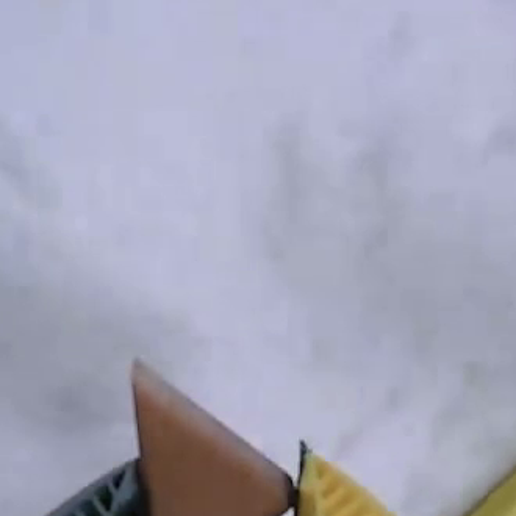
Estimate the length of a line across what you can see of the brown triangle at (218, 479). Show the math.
True size ≈ 2.3 cm
Opposite edges: (146, 488), (285, 471)
Size in the image = √((285 − 146)² + (488 − 471)²) = 140 px
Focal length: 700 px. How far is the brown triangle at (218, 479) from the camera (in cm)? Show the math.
Depth = focal length × true size / size in the image = 700 × 2.3 / 140 = 11.5 cm
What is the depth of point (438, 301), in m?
0.14
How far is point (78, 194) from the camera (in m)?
0.13
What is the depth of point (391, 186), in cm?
12.9
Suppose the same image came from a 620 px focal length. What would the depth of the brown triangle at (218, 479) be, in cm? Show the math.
Depth = focal length × true size / size in the image = 620 × 2.3 / 140 = 10.2 cm
